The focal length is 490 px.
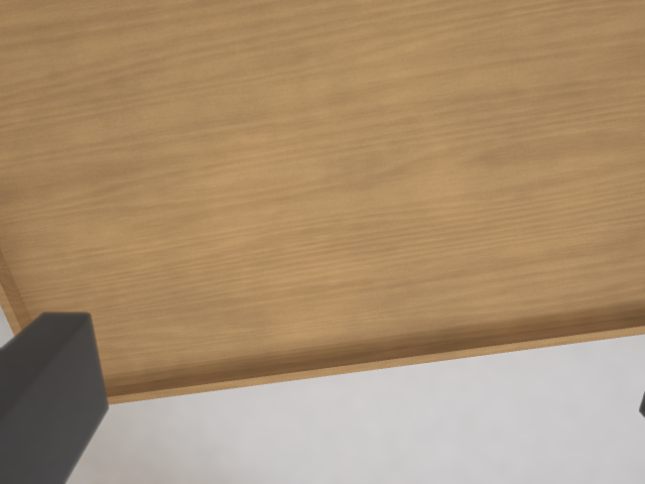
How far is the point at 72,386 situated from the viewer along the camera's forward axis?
2.80 inches

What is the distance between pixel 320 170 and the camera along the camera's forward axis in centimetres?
19.1

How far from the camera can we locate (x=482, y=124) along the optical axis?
0.604 ft

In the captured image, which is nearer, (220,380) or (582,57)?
(582,57)

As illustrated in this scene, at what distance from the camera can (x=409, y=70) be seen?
17.7 centimetres

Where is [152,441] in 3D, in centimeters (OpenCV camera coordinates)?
(-8.5, 10.0, 24.6)

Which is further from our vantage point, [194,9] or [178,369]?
[178,369]

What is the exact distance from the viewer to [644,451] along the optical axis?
246 mm

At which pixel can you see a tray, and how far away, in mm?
(320,182), 193 mm

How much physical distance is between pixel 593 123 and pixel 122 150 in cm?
17.9

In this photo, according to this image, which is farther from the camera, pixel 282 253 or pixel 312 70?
pixel 282 253

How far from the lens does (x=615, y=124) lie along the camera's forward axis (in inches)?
7.23

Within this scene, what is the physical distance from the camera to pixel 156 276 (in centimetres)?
20.9

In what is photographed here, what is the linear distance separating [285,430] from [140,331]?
86mm

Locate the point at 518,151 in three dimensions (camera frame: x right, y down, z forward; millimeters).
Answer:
(75, -35, 188)

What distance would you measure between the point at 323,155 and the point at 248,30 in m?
0.052

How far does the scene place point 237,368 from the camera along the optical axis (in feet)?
0.740
